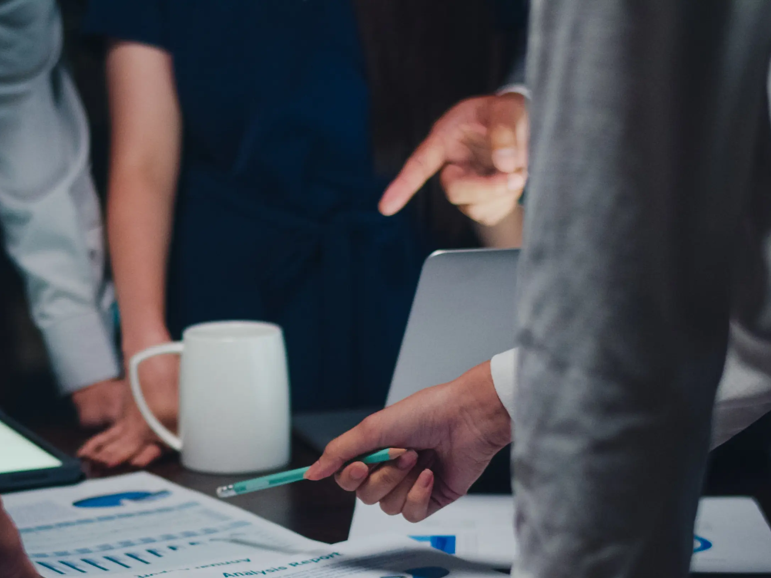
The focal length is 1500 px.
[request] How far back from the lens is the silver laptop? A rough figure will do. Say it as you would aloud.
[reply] Ninety-three centimetres.
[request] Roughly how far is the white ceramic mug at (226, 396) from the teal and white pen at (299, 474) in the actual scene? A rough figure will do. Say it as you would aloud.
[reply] Fourteen centimetres.
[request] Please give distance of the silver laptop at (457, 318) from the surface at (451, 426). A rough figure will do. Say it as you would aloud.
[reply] Twelve centimetres.
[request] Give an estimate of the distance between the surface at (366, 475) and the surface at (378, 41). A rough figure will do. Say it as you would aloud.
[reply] Sixty-one centimetres.
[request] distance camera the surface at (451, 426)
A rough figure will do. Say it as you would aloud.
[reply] Eighty-two centimetres.
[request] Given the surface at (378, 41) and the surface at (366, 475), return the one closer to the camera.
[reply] The surface at (366, 475).
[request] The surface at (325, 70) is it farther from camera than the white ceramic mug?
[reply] Yes.
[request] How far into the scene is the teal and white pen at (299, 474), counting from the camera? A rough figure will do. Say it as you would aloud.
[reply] Eighty-nine centimetres.
